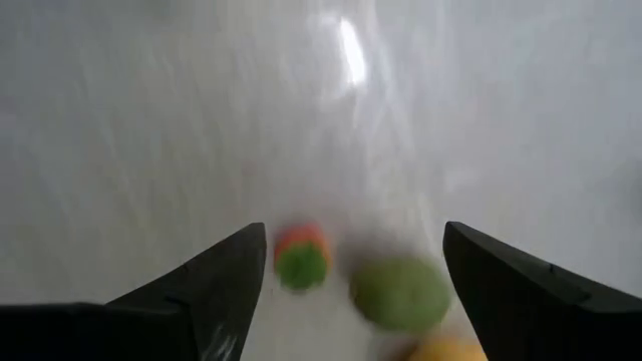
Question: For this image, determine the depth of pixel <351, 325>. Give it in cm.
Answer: It's about 21.8 centimetres away.

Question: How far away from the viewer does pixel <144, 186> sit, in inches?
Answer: 7.2 inches, roughly.

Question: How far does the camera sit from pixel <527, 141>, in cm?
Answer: About 21.1 centimetres.

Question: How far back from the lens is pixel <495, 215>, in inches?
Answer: Pixel <495, 215> sits about 8.6 inches away.

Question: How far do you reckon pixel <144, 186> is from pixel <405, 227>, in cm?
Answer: Around 15.7 centimetres.

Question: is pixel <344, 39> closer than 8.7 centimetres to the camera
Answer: no

